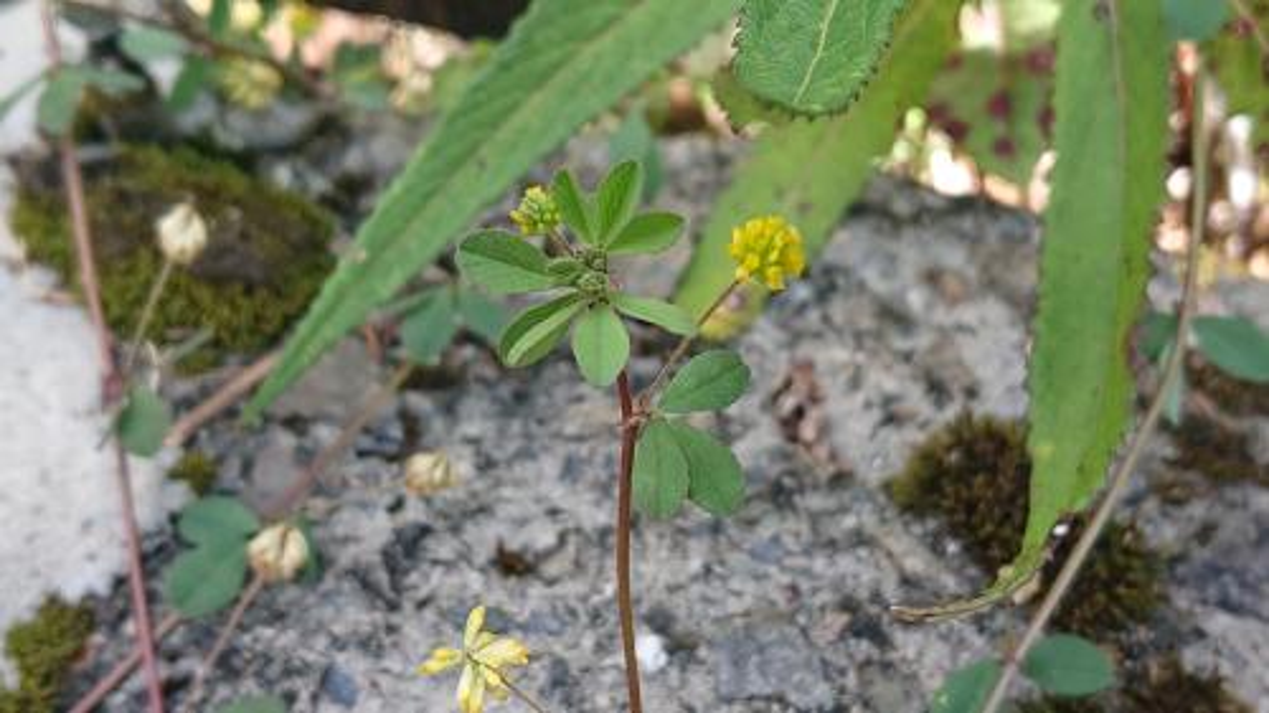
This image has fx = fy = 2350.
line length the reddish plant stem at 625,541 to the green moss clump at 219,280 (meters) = 0.09
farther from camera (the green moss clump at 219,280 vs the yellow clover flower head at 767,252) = green moss clump
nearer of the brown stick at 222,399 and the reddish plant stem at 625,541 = reddish plant stem
